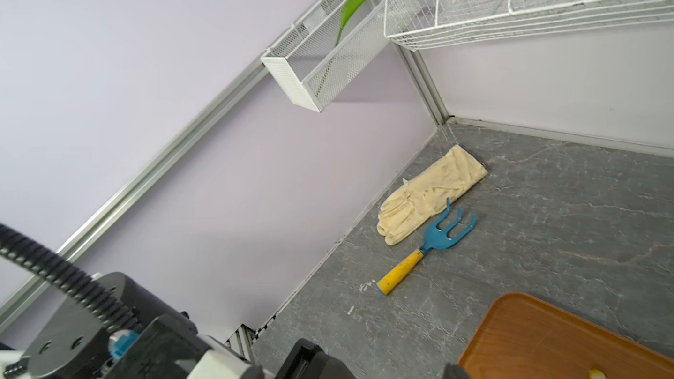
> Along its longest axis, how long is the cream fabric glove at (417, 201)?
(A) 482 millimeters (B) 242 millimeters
B
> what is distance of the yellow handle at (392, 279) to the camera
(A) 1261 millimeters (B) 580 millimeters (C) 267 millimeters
B
